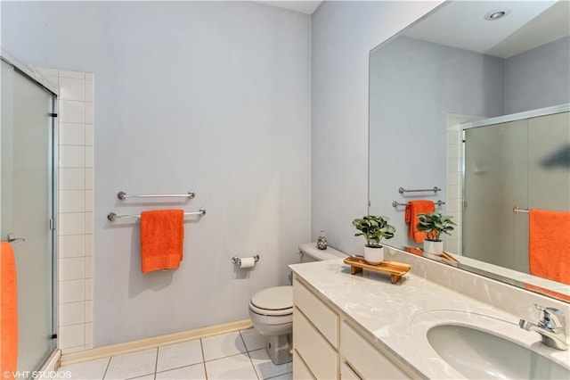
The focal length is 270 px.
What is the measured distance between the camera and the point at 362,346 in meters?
0.89

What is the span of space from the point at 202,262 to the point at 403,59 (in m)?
1.93

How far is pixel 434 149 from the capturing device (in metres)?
1.33

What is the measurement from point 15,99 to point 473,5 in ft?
7.25

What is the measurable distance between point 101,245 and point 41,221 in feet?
1.20

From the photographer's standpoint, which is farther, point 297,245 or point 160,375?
point 297,245

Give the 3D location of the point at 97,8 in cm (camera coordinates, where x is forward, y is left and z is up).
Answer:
(181, 127, 123)

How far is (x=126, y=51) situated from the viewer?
6.17 ft

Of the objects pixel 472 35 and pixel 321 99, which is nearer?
pixel 472 35

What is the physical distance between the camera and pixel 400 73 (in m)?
1.50

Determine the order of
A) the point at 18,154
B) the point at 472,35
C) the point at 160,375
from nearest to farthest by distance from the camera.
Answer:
the point at 472,35
the point at 18,154
the point at 160,375

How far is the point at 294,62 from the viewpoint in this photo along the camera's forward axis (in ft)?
7.70

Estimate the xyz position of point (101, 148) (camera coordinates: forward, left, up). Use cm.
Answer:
(183, 126, 28)

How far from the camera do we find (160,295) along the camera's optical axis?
1.99 m

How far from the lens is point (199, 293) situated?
2090mm

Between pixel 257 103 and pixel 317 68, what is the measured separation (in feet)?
1.97

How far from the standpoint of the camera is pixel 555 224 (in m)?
0.88

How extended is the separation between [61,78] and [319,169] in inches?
75.2

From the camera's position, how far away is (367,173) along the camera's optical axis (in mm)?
1692

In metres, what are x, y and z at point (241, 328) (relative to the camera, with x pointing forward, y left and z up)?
(2.19, 0.35, -1.13)

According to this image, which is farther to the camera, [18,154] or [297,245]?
[297,245]

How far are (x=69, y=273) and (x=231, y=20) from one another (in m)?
2.19

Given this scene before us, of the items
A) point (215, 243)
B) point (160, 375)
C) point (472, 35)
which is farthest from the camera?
point (215, 243)
